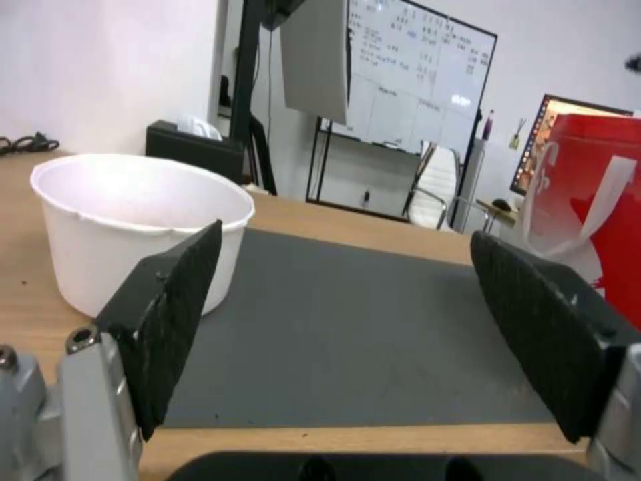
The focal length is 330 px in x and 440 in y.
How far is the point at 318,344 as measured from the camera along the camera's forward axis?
392 mm

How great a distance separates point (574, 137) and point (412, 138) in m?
2.741

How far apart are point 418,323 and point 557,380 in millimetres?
429

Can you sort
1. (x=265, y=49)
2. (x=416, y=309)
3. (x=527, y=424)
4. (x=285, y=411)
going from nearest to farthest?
(x=285, y=411) → (x=527, y=424) → (x=416, y=309) → (x=265, y=49)

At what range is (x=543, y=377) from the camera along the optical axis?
0.291ft

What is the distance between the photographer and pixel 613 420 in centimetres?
7.0

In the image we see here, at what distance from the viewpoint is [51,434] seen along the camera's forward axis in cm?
7.0

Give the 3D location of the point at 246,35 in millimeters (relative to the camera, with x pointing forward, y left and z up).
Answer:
(866, 197, 421)

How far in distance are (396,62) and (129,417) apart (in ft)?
10.239

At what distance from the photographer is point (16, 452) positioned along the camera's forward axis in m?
0.066

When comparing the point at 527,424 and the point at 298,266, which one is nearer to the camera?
the point at 527,424

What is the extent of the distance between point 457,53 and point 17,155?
126.36 inches

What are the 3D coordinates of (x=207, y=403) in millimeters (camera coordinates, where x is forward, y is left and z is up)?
(285, 99, -105)

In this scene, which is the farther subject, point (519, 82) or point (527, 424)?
point (519, 82)

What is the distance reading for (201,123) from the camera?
724 mm

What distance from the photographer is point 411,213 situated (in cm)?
255.3

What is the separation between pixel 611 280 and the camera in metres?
0.441
